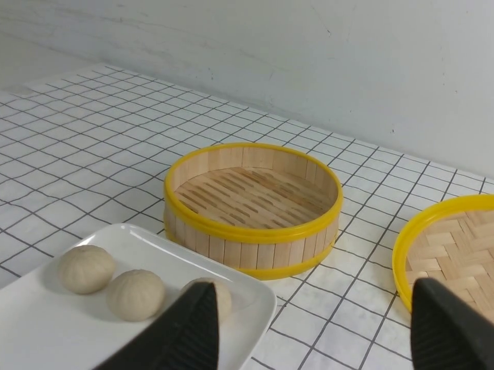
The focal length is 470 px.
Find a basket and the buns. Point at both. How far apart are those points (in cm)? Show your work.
Basket: at (244, 247), depth ≈ 49.7 cm
Buns: at (86, 267), depth ≈ 46.0 cm
Gap across the image ≈ 15.2 cm
Depth gap = 49.7 − 46.0 = 3.7 cm
Total distance = √(gap across the image² + depth gap²) = √(15.2² + 3.7²) = 15.6 cm
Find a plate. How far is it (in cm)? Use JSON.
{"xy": [33, 329], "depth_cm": 42.8}
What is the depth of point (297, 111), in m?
0.917
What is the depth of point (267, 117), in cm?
91.2
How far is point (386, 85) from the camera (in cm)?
80.6
